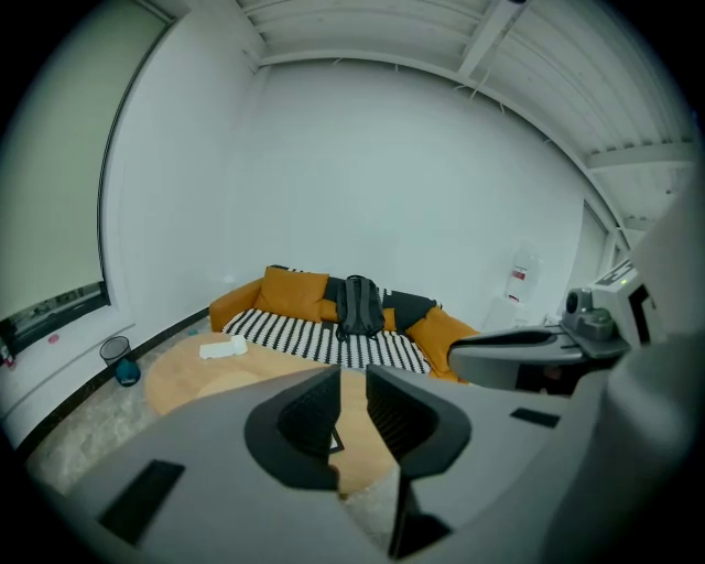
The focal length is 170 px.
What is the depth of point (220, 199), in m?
1.292
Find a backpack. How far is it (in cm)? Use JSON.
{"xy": [359, 306], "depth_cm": 119.8}
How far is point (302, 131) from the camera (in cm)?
111.8
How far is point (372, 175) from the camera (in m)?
1.187
